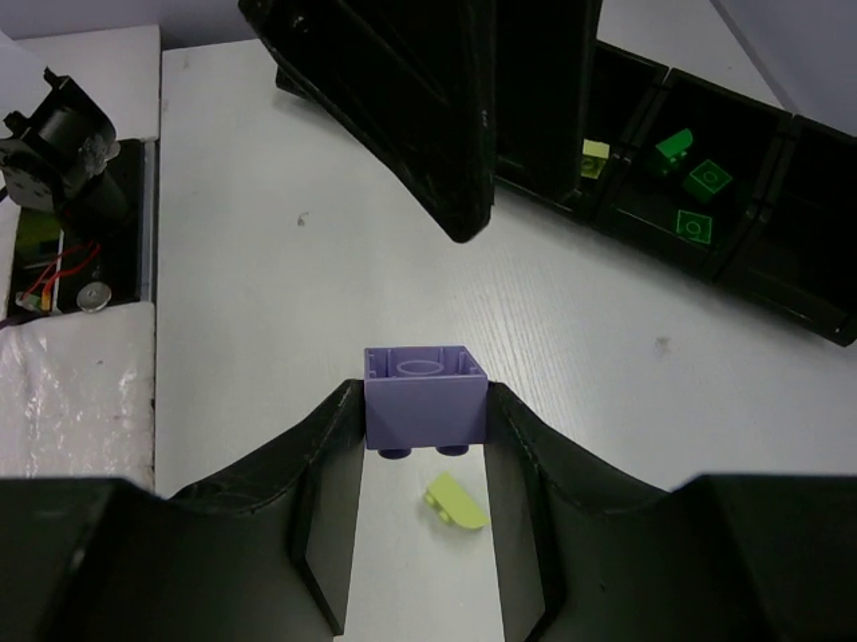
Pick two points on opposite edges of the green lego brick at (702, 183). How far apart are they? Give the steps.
Physical size ≈ 4.0 cm
Opposite edges: (692, 194), (720, 167)
Size in the image = √((720 − 692)² + (194 − 167)²) = 39 px
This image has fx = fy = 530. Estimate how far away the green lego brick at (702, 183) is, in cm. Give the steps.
Depth = focal length × physical size ÷ size in the image = 530 × 4.0 ÷ 39 = 54.4 cm
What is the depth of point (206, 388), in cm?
44.0
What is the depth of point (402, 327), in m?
0.47
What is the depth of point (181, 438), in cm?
42.1
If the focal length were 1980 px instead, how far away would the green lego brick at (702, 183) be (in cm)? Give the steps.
Depth = focal length × physical size ÷ size in the image = 1980 × 4.0 ÷ 39 = 203.1 cm
